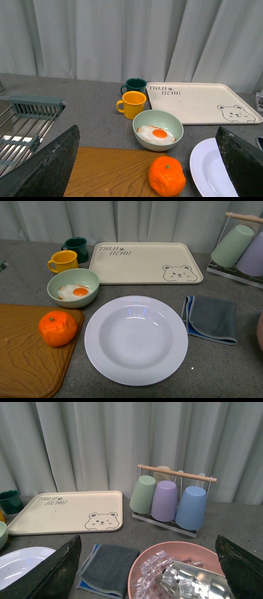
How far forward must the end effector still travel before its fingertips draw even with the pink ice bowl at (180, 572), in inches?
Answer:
5.0 inches
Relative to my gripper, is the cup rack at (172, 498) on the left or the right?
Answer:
right
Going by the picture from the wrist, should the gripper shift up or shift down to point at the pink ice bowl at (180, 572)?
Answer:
down
